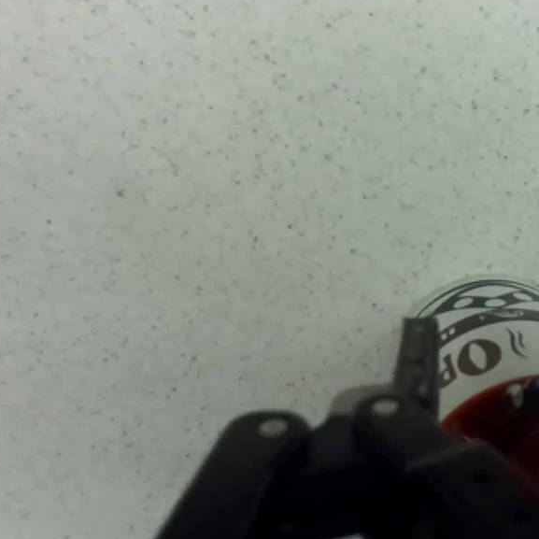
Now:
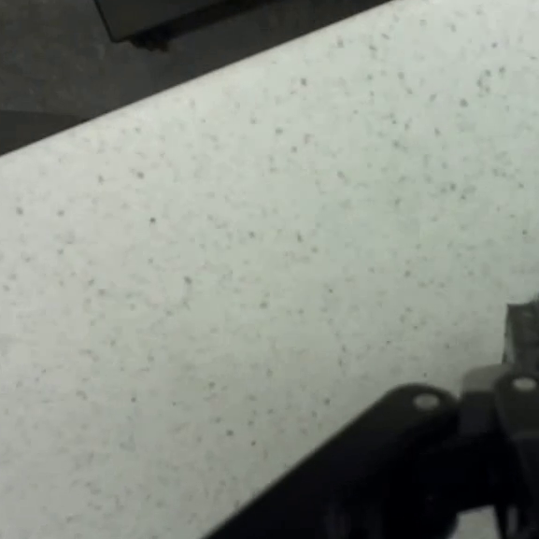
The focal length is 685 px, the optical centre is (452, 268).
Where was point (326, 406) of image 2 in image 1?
out of view
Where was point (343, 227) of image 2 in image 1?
out of view
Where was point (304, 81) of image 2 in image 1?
out of view
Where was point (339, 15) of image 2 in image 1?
out of view
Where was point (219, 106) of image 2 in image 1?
out of view
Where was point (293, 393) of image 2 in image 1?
out of view
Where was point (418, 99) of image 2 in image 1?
out of view
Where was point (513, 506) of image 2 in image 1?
on the gripper
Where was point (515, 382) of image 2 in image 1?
on the gripper
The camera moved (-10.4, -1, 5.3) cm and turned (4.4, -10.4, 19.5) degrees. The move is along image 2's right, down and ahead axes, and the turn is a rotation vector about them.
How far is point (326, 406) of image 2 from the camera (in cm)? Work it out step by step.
Same point in image 1: out of view, so can't triangulate
Depth by eye: about 22.6 cm
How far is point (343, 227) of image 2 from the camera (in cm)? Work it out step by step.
Same point in image 1: out of view, so can't triangulate
Depth by eye: about 21.5 cm
